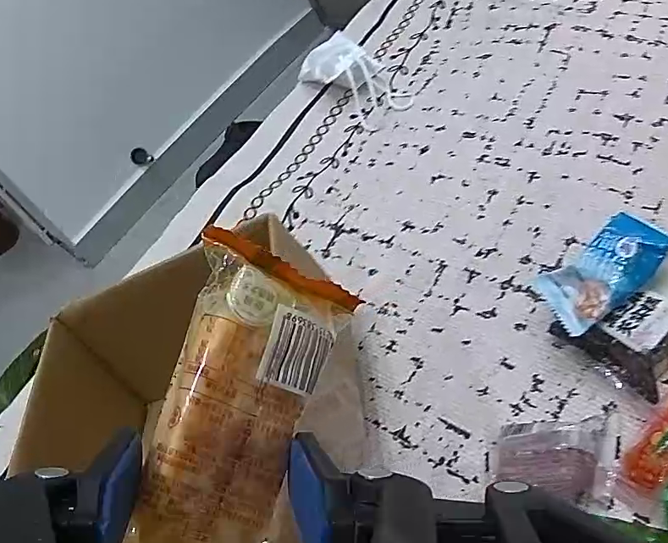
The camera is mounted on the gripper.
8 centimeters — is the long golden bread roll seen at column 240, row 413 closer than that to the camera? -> No
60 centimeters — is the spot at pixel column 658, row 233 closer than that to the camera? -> Yes
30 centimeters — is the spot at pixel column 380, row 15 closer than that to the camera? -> No
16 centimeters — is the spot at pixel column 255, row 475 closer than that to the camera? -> Yes
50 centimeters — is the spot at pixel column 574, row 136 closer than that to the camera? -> Yes
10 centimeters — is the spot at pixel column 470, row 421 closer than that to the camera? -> No
